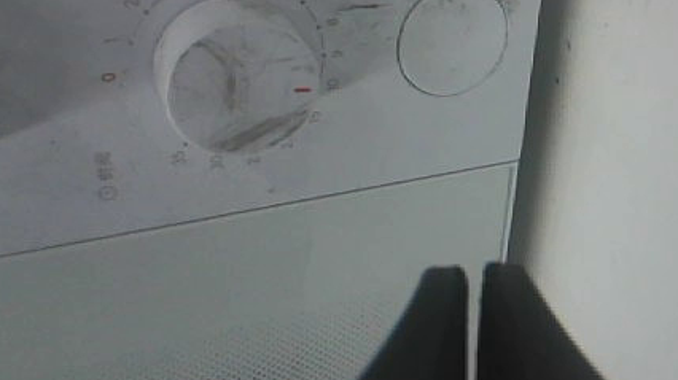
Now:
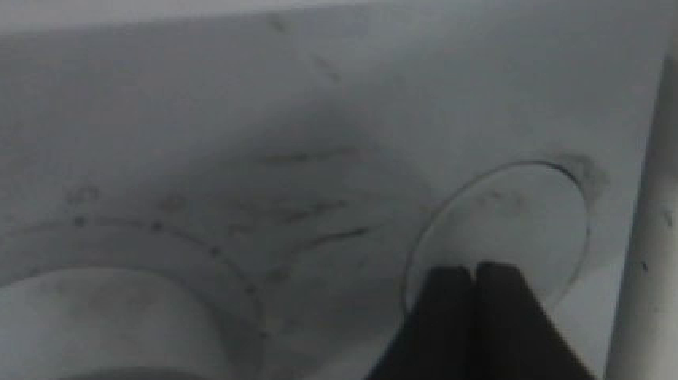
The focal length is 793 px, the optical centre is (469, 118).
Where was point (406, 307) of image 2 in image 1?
[399, 58]
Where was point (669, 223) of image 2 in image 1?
[569, 48]
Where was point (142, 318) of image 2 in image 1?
[272, 15]
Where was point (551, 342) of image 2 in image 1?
on the gripper
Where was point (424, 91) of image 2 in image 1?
out of view
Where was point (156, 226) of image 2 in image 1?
out of view
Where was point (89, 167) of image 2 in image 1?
out of view
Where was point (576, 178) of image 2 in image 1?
out of view
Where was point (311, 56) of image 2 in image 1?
out of view
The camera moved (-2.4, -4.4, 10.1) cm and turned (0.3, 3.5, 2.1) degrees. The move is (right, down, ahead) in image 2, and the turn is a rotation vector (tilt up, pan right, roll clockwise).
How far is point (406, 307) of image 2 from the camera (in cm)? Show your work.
Same point in image 1: (399, 58)
Lens distortion: small
With the camera's turn undone = (399, 58) rotated by (-0.3, -3.5, -2.1) degrees = (348, 65)
Disparity in y = 65 − 307 = -242 px
Pixels from centre = 65 − 118 = -53 px
Depth = (focal length × move down − pixels from centre × move ahead) ÷ disparity = (793 × (-4.4) − (-53) × 10.1) ÷ (-242) = (-3489.2 − (-535.3)) ÷ (-242) = -2953.9 ÷ (-242) = 12.2 cm
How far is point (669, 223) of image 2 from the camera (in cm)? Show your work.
Same point in image 1: (569, 48)
Lens distortion: small
With the camera's turn undone = (569, 48) rotated by (-0.3, -3.5, -2.1) degrees = (518, 50)
Disparity in y = 50 − 223 = -173 px
Pixels from centre = 50 − 118 = -68 px
Depth = (focal length × move down − pixels from centre × move ahead) ÷ disparity = (793 × (-4.4) − (-68) × 10.1) ÷ (-173) = (-3489.2 − (-686.8)) ÷ (-173) = -2802.4 ÷ (-173) = 16.2 cm
